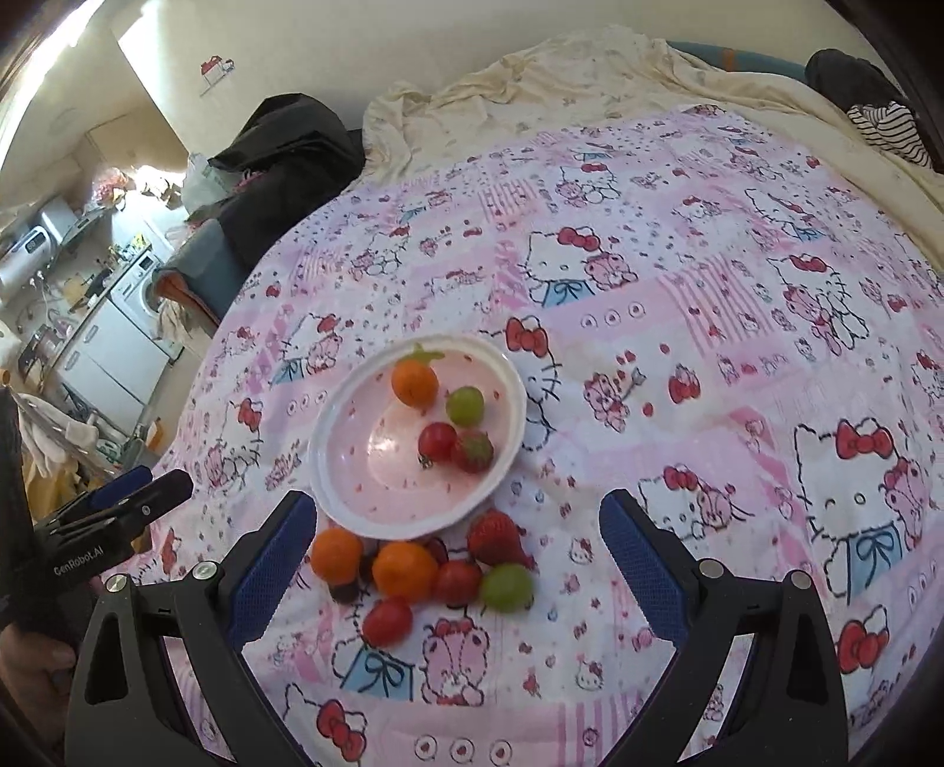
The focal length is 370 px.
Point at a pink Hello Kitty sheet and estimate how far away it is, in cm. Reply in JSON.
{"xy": [719, 331], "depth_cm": 23.3}
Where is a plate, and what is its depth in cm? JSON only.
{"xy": [371, 485], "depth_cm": 30.0}
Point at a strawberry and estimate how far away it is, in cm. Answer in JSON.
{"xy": [493, 539], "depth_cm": 21.2}
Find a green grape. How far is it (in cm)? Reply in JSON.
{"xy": [466, 403], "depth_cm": 29.0}
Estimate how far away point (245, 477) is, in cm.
34.8
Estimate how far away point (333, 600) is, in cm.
24.1
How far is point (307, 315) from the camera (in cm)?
48.3
